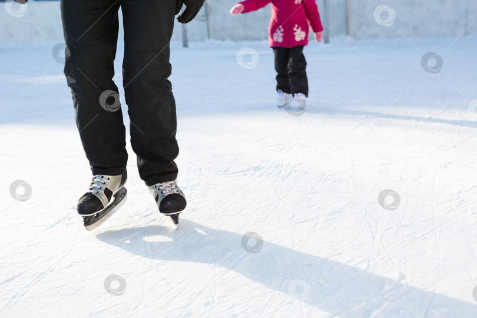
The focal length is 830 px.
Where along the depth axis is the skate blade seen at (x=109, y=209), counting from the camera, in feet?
approximately 9.5 feet
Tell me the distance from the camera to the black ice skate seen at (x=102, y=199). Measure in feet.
approximately 9.2 feet
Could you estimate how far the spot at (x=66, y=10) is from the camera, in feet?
approximately 8.9 feet
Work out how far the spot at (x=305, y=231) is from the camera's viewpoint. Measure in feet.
approximately 9.2 feet
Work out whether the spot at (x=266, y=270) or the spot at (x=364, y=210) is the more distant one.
the spot at (x=364, y=210)
